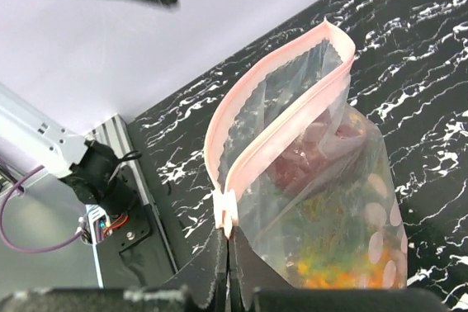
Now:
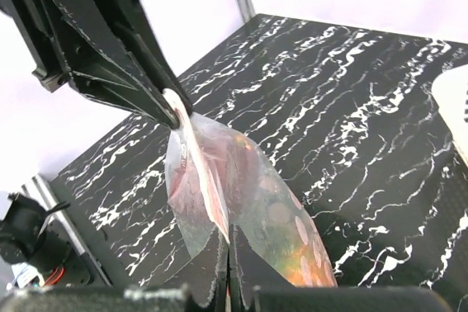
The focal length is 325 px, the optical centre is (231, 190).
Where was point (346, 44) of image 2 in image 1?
out of view
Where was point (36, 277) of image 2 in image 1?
[104, 216]
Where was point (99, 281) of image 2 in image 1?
[157, 235]
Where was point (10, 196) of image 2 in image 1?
[86, 142]
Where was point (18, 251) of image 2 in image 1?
[91, 195]
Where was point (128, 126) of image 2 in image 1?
[208, 81]
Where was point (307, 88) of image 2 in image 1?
[414, 70]
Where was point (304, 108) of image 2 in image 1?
[404, 94]
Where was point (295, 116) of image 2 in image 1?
[391, 102]
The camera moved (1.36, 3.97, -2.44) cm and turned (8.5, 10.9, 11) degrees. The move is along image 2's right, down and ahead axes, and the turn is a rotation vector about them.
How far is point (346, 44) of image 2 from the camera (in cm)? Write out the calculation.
In image 1: out of view, so can't triangulate
Depth ≈ 69.6 cm
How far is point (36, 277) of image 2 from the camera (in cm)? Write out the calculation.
In image 1: (104, 216)
Lens distortion: small
With the camera's turn undone = (104, 216) rotated by (-8.5, -10.9, -11) degrees = (34, 304)
Shift in y = 304 − 277 = 27 px
Pixels from centre = 304 − 190 = 114 px
Depth = (focal length × move down − pixels from centre × move ahead) / shift = (325 × 3.97 − 114 × (-2.44)) / 27 = (1290.25 − (-278.16)) / 27 = 1568.41 / 27 = 58.1 cm
